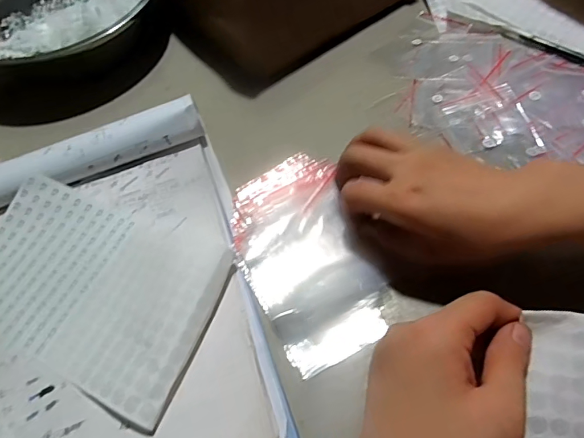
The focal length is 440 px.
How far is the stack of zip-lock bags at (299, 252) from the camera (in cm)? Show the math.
Edges: (266, 172), (347, 357)
Real span ≈ 16.0 cm
Span in pixels = √((347 - 266)² + (357 - 172)²) = 202 px
Depth = focal length · real span / span in pixels = 440 · 16.0 / 202 = 34.9 cm
